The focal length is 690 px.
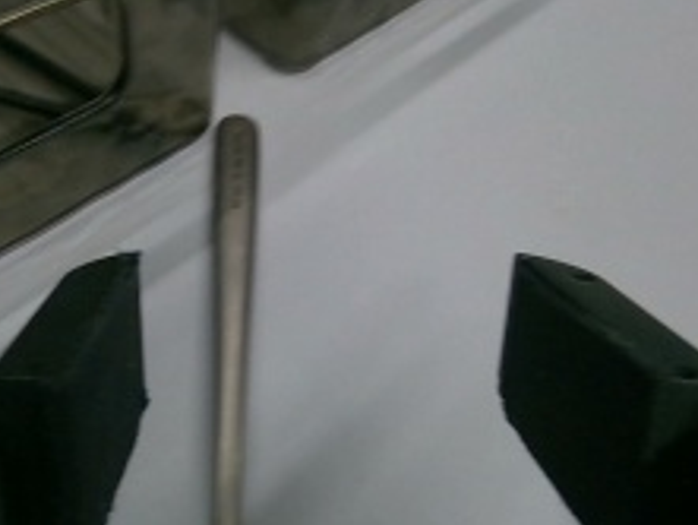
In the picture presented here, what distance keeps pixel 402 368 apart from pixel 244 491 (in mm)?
49

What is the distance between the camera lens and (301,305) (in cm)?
17.5

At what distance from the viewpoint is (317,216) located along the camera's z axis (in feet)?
0.631

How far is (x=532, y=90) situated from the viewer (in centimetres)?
24.1

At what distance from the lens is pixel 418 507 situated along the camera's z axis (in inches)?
5.95

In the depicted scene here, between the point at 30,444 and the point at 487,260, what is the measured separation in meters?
0.148

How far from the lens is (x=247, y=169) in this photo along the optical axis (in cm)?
19.4

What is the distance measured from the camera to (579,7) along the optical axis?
276 mm

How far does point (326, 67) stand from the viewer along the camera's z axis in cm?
22.9

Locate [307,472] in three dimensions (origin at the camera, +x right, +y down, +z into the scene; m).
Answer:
(-0.009, 0.046, 0.150)

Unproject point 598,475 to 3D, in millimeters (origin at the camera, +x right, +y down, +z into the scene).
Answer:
(28, 24, 83)

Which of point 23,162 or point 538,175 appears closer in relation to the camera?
point 23,162

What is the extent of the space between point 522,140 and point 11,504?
0.634ft

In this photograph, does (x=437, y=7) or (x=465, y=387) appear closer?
(x=465, y=387)

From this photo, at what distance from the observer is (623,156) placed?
23.0 cm

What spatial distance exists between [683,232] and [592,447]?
0.499ft

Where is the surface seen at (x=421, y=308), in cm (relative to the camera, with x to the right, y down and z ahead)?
(1.8, 1.2, 18.1)

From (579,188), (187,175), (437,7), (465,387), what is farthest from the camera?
(437,7)

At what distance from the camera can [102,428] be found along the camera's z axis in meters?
0.078

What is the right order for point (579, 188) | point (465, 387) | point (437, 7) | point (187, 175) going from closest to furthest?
point (465, 387)
point (187, 175)
point (579, 188)
point (437, 7)

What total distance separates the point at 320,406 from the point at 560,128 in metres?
0.130

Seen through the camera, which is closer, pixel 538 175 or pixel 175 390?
pixel 175 390

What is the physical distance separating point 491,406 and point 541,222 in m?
0.063
